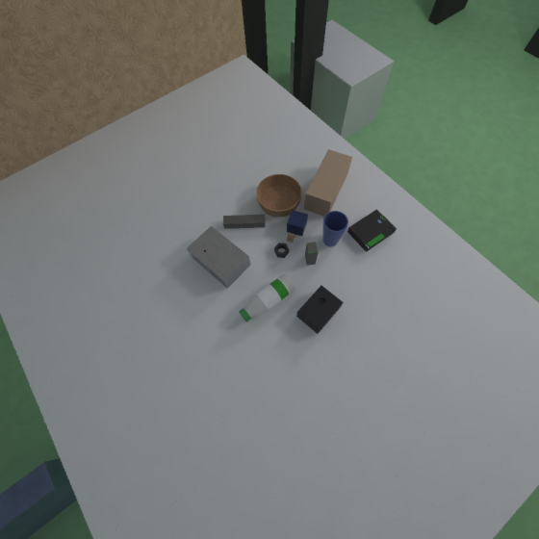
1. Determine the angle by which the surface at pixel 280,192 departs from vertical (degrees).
90
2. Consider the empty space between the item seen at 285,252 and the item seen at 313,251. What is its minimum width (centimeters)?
4
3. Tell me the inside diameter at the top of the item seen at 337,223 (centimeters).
5
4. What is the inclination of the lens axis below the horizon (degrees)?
66
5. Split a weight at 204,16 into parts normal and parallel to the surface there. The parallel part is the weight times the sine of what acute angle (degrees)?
90
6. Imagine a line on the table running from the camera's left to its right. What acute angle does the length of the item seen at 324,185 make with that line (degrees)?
65
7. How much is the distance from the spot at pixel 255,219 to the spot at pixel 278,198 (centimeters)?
10
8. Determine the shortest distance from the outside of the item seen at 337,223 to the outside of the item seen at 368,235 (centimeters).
3
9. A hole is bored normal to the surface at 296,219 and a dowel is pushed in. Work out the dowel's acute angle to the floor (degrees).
89
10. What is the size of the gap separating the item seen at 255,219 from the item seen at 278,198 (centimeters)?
1
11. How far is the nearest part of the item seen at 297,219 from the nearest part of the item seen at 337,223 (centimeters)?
5
